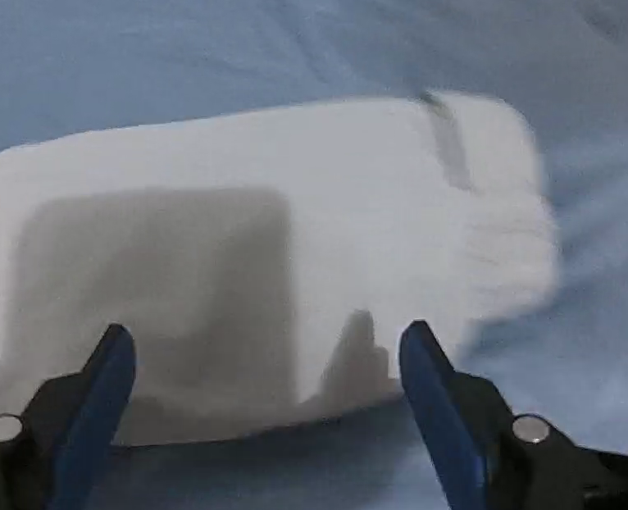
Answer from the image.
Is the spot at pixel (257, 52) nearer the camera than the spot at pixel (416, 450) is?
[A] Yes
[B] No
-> B
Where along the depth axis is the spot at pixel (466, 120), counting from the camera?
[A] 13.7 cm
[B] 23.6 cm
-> B
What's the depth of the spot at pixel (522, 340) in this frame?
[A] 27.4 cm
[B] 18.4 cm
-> B
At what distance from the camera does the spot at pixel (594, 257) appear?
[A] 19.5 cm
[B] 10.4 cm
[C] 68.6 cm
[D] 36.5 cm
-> A
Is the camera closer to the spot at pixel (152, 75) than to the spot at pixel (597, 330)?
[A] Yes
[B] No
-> B
